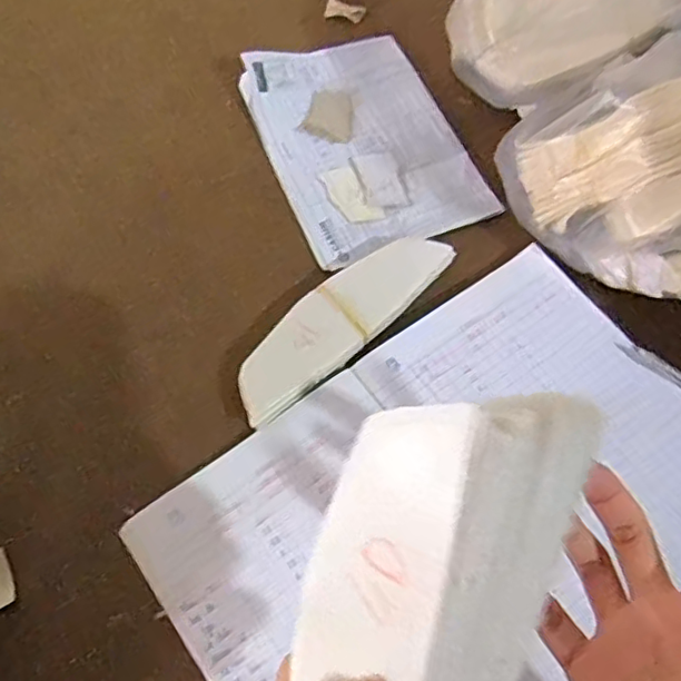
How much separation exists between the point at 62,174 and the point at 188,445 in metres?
0.245

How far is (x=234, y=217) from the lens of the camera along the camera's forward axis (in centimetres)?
50.9

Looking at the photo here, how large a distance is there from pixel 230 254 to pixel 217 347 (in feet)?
0.252

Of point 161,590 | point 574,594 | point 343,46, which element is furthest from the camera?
point 343,46

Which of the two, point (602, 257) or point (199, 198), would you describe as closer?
point (602, 257)

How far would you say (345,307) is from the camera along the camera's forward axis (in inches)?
17.88

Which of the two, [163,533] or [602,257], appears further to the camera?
[602,257]

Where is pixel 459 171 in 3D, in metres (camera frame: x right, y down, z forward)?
(0.094, -0.133, 0.534)

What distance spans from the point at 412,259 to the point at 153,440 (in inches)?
8.34

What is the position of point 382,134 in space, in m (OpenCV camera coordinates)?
(0.034, -0.168, 0.548)

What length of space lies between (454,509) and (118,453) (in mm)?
303

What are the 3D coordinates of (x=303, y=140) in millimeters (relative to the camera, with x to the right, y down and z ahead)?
(-30, -160, 540)

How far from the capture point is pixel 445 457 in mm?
177

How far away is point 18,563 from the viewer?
15.35 inches

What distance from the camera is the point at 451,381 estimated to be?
44.4 centimetres

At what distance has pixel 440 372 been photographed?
446 millimetres

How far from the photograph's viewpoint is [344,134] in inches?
21.50

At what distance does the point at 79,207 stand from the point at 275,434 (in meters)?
0.238

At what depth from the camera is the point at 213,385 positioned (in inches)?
17.56

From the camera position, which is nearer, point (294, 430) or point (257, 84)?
point (294, 430)

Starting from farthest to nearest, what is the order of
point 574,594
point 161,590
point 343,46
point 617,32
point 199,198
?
point 343,46 > point 199,198 > point 617,32 > point 161,590 > point 574,594

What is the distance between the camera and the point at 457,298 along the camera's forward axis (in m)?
0.470

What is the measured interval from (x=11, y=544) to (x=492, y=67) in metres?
0.435
